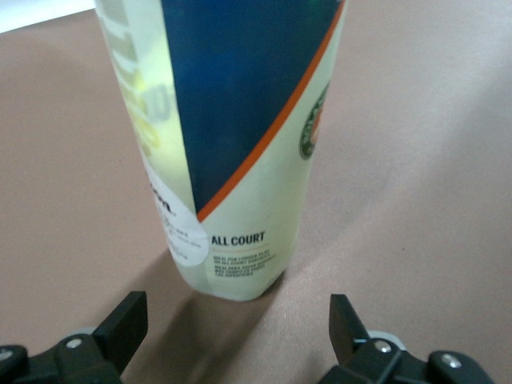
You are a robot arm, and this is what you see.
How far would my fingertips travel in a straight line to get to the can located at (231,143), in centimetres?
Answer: Close to 10.5 cm.
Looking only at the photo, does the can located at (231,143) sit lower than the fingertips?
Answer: No.
